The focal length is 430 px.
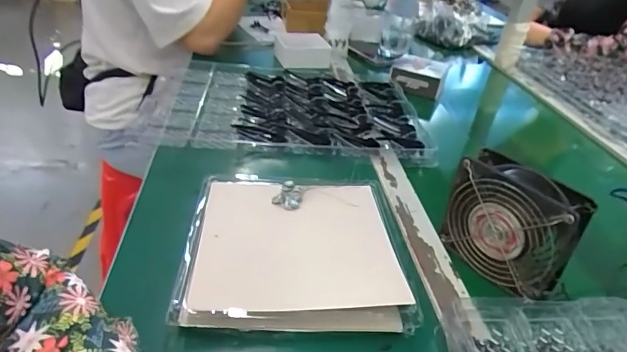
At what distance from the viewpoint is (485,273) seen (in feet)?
1.509

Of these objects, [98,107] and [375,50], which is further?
[375,50]

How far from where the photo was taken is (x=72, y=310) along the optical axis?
280mm

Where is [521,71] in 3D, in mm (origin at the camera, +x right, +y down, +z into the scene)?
(553, -278, 1147)

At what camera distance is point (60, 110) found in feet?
8.359

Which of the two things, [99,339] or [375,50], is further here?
[375,50]

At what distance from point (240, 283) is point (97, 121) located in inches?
30.16

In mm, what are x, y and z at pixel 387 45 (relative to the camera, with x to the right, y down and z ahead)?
(208, -367, 1209)

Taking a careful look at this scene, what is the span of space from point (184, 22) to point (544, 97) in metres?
0.831

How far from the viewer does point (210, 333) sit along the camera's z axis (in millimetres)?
366

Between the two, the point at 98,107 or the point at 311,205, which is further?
the point at 98,107

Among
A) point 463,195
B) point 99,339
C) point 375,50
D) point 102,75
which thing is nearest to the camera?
point 99,339

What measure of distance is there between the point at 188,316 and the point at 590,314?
14.11 inches

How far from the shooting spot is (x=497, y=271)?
44.5 cm

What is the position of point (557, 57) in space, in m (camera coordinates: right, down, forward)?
(0.670, -0.325, 1.183)

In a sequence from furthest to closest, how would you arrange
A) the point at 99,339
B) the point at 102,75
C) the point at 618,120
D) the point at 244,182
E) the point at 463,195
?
the point at 102,75, the point at 618,120, the point at 244,182, the point at 463,195, the point at 99,339

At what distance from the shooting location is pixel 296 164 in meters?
0.615

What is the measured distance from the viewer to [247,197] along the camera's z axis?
491mm

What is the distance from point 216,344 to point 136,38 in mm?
803

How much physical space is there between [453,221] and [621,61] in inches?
45.03

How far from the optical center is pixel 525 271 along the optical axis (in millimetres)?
423

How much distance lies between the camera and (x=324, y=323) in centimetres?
35.7

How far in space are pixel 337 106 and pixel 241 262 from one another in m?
0.370
